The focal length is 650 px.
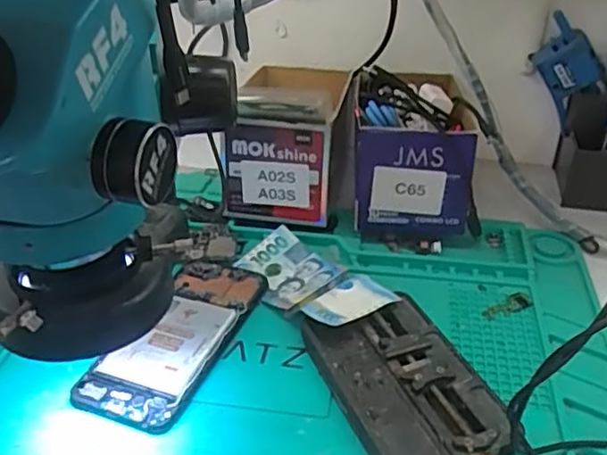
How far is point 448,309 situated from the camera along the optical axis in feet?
1.639

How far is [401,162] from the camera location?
0.529 m

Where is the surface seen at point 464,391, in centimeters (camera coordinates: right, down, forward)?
(10.2, 10.3, 41.0)

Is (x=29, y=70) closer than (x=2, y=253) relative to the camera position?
Yes

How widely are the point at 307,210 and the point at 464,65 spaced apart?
18.1 cm

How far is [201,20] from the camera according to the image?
38.5 cm

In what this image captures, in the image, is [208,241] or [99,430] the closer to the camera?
[99,430]

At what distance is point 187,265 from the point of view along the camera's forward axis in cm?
52.8

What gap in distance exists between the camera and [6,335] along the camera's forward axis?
0.298 m

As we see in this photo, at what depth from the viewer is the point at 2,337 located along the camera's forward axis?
0.300 metres

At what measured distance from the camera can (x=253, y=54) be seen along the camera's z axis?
0.681 m

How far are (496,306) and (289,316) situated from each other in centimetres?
16.2

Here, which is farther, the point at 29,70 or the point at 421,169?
the point at 421,169

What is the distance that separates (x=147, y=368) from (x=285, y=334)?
0.100 m

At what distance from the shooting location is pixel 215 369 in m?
0.440

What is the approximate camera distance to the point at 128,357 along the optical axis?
1.462 feet

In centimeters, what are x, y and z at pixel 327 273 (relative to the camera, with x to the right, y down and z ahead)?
(1.9, 3.6, 51.5)

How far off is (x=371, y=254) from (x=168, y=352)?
0.193 m

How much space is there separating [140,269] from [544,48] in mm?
469

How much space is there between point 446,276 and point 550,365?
0.669 ft

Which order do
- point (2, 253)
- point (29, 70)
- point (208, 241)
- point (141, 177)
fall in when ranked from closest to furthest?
1. point (29, 70)
2. point (141, 177)
3. point (2, 253)
4. point (208, 241)

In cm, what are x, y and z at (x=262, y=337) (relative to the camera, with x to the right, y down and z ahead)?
(-2.9, 8.0, 46.8)

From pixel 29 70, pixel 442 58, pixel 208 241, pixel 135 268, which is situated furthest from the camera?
pixel 442 58
